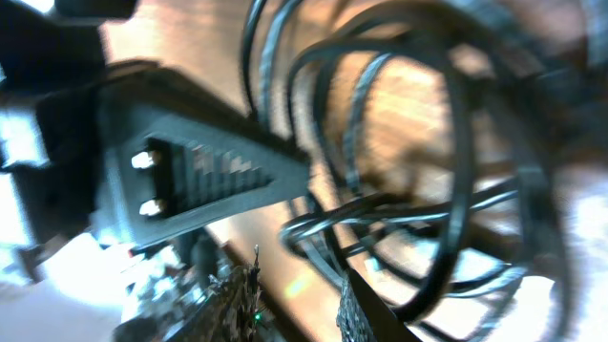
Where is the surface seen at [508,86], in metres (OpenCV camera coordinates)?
(0.054, -0.023, 0.082)

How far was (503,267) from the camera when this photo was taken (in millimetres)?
109

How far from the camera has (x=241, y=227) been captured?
1.264 feet

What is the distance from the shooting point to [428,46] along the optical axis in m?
0.091

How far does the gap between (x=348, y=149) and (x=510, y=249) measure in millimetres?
75

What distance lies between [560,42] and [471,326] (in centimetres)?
11.8

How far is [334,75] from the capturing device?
134 mm

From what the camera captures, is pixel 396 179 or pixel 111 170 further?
pixel 396 179

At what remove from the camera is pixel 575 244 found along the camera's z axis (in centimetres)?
8.6

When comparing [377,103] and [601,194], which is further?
[377,103]

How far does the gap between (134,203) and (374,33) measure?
0.350 ft

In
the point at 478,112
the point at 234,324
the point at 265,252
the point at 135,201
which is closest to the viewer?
the point at 234,324

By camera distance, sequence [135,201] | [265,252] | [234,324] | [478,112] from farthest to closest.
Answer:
[265,252]
[135,201]
[478,112]
[234,324]

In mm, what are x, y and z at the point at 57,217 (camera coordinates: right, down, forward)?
(-82, 15, 102)

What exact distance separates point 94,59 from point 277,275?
0.290 meters

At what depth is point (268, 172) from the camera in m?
0.123

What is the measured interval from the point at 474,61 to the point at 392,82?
0.030 meters

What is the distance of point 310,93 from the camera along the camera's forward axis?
0.152 metres

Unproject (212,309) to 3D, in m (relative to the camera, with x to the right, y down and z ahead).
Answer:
(-0.020, 0.029, 0.066)

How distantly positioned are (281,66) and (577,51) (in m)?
0.122

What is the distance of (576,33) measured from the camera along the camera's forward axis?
0.219 feet

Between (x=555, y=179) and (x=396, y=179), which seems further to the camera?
(x=396, y=179)

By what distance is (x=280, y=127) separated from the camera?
19.3 centimetres
